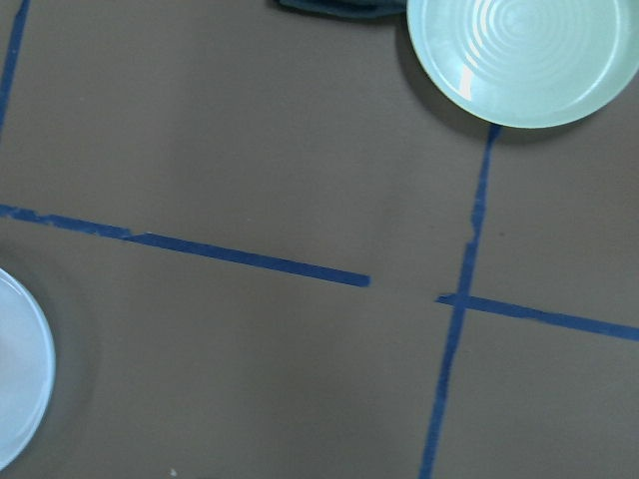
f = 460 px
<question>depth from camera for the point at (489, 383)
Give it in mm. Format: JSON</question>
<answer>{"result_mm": 358}</answer>
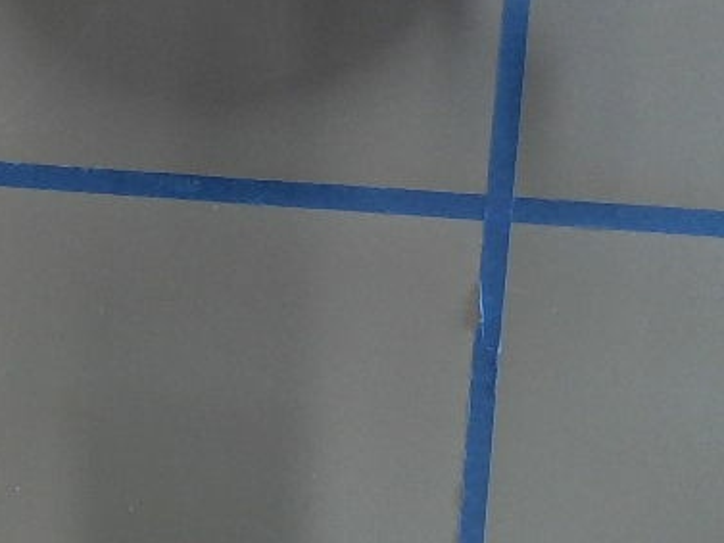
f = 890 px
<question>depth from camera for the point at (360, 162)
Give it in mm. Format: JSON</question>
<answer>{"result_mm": 342}</answer>
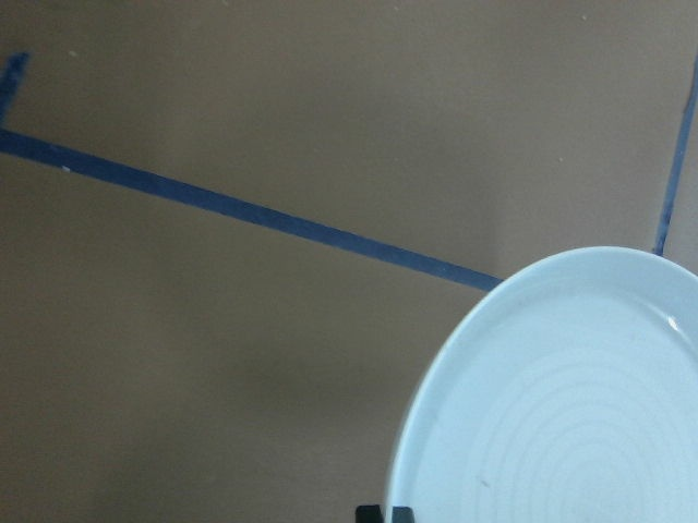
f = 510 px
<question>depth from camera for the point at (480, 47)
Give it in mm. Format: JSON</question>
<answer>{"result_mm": 306}</answer>
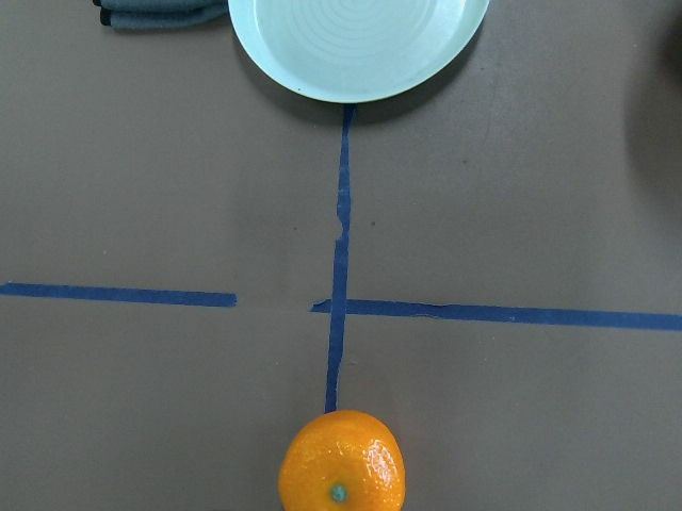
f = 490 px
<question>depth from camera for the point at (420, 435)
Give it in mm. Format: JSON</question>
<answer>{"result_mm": 317}</answer>
